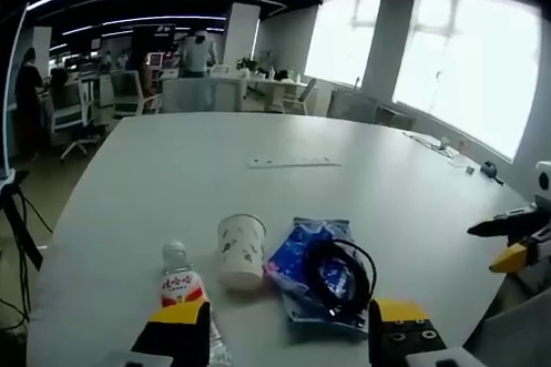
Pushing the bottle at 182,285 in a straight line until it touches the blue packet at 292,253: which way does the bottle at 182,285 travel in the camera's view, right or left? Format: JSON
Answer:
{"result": "right"}
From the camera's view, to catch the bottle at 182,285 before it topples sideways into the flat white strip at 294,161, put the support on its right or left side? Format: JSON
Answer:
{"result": "right"}
